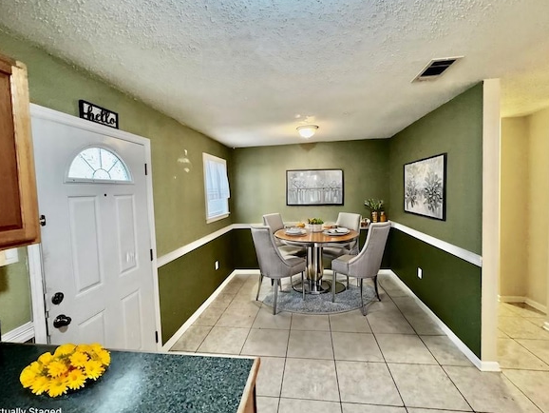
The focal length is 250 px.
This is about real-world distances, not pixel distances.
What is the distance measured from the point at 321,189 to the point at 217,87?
2.88m

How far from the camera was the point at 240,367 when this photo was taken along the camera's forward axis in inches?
38.0

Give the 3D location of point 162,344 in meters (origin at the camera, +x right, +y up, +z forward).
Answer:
(-1.04, -1.27, 2.36)

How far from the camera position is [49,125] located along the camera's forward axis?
1.36 metres

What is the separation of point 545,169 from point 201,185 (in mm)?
3993

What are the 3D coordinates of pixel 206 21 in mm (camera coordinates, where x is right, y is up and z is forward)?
(-309, 840, 1128)

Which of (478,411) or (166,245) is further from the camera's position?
(166,245)

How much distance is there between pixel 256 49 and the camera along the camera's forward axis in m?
1.37

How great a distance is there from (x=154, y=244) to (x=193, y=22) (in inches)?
69.3

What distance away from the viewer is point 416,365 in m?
2.08

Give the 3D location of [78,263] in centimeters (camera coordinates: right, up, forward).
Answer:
(-118, -34, 153)

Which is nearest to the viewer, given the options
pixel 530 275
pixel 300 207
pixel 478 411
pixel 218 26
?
pixel 218 26

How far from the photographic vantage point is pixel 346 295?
136 inches

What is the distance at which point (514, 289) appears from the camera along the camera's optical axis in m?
3.09

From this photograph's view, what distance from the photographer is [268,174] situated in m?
4.52

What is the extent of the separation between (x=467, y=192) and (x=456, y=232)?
402 mm

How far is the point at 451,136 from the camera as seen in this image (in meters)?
2.30

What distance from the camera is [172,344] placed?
250 centimetres

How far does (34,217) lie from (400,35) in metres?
1.81

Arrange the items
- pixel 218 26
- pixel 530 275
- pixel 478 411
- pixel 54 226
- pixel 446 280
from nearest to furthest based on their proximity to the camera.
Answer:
1. pixel 218 26
2. pixel 54 226
3. pixel 478 411
4. pixel 446 280
5. pixel 530 275

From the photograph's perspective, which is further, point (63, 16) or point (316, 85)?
point (316, 85)

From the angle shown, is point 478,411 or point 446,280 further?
point 446,280

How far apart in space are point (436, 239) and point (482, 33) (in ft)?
6.44
